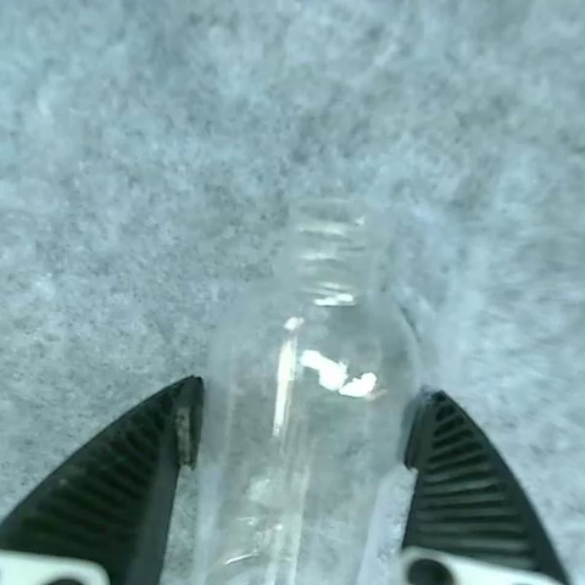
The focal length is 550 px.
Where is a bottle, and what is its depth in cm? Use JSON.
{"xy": [312, 384], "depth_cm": 12.1}
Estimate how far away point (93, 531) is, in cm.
8.3
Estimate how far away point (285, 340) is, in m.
0.118
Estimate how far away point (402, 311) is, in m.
0.119
